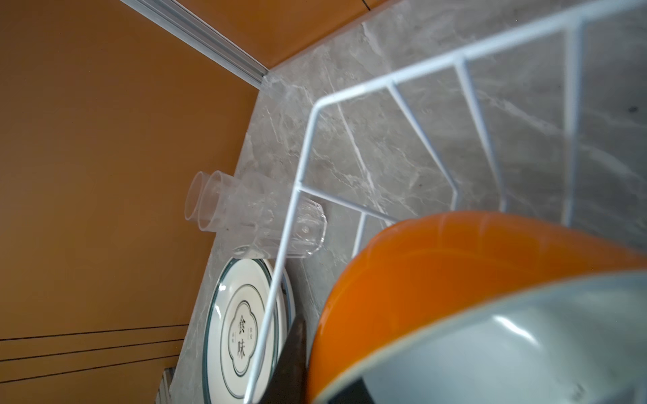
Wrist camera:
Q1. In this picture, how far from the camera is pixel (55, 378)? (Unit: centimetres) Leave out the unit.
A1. 43.7

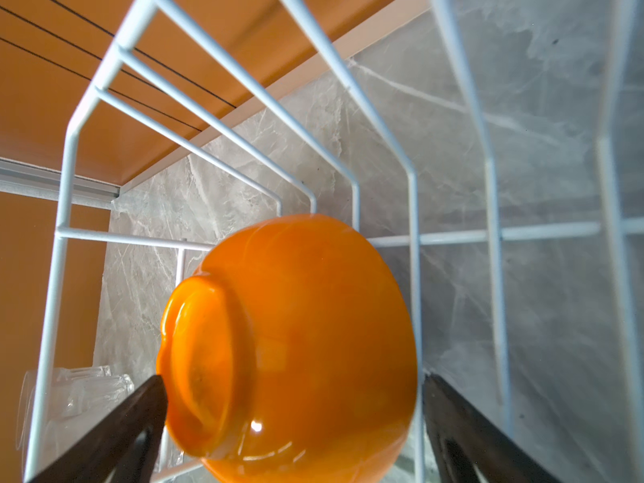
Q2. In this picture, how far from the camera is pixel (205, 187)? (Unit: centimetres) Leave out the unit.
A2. 26.1

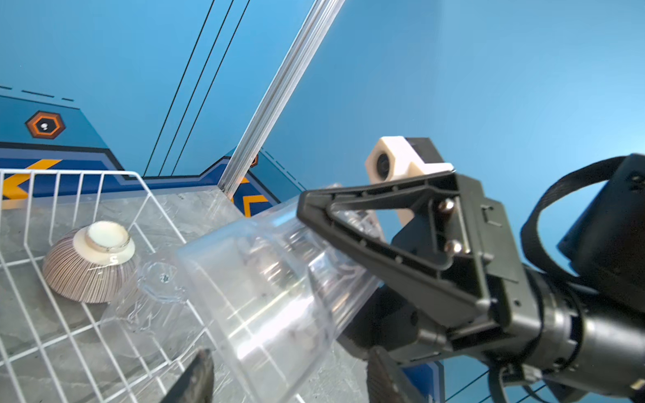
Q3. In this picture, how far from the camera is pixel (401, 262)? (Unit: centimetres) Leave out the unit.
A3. 11.8

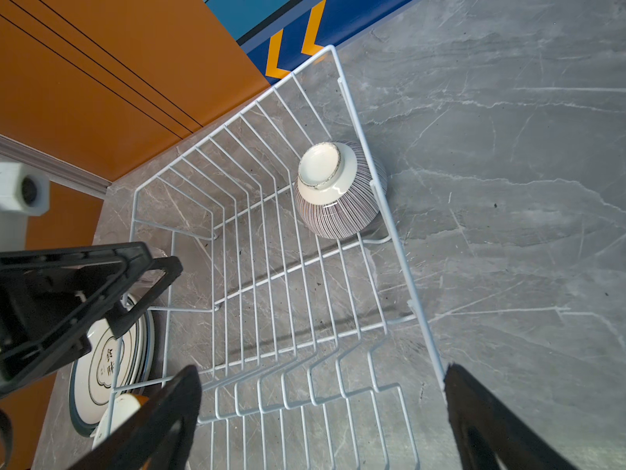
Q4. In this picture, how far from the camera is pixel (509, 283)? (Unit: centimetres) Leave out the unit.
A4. 22.7

